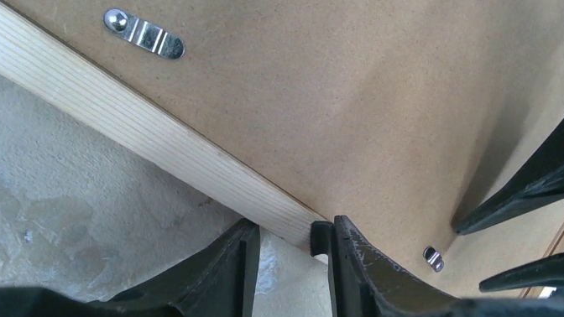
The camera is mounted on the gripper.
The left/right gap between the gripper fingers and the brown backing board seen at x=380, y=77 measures 36 millimetres right.
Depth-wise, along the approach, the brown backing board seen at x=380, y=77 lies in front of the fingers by 49 millimetres.
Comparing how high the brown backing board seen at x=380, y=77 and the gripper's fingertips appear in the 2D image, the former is higher.
